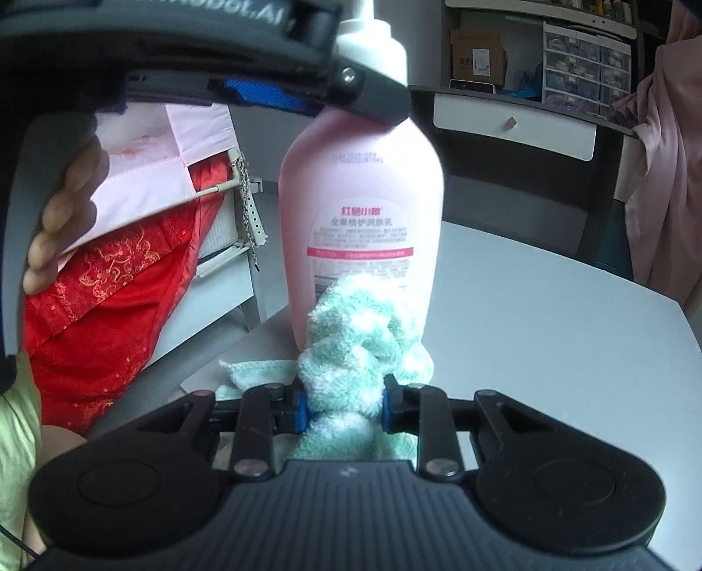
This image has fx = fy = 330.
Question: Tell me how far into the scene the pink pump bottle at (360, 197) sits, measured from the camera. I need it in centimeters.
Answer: Roughly 13.6 centimeters

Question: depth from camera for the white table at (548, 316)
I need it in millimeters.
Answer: Roughly 277 millimeters

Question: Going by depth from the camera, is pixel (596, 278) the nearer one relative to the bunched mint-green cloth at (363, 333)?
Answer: Nope

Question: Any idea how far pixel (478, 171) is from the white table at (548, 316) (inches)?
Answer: Roughly 65.3 inches

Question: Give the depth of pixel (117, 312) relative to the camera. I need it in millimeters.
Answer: Roughly 551 millimeters

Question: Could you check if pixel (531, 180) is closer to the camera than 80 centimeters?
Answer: Nope

